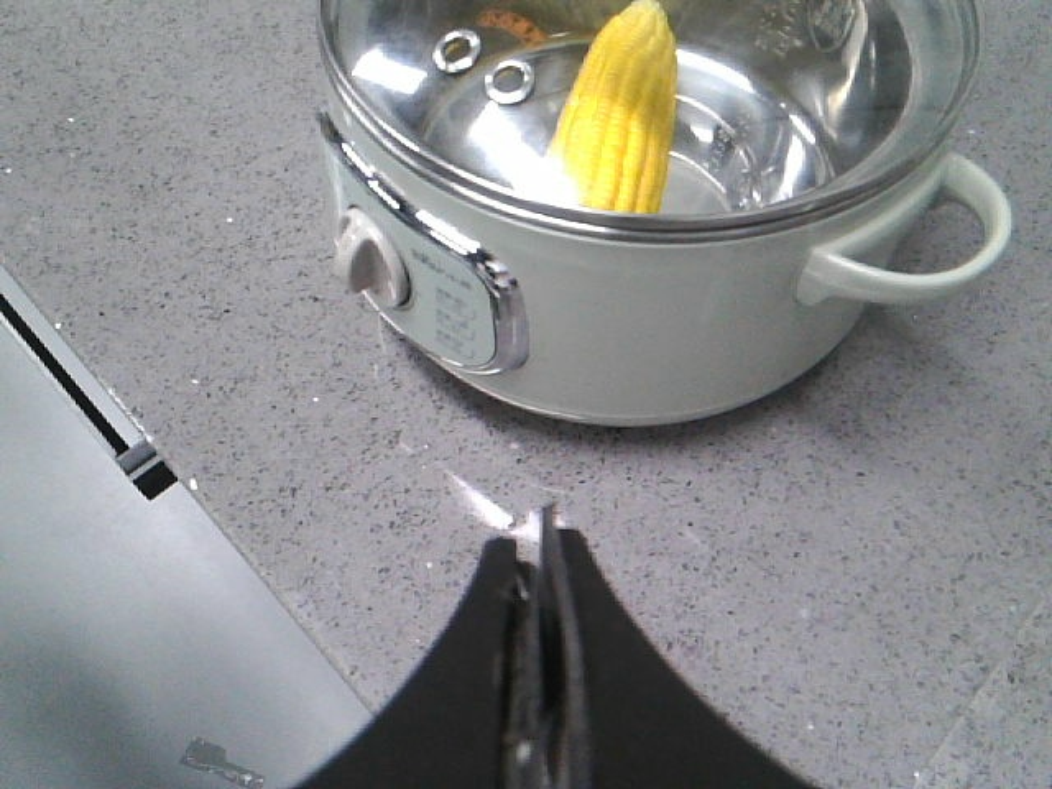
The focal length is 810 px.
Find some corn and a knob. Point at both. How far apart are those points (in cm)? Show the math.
Corn: at (612, 143), depth ≈ 31.8 cm
Knob: at (370, 263), depth ≈ 29.7 cm
Difference across the image ≈ 10.4 cm
Depth difference = 31.8 - 29.7 = 2.1 cm
Distance = √(difference across the image² + depth difference²) = √(10.4² + 2.1²) = 10.6 cm
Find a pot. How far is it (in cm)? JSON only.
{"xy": [571, 311], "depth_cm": 26.6}
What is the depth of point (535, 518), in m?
0.333
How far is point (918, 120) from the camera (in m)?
0.264
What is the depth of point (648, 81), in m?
0.340
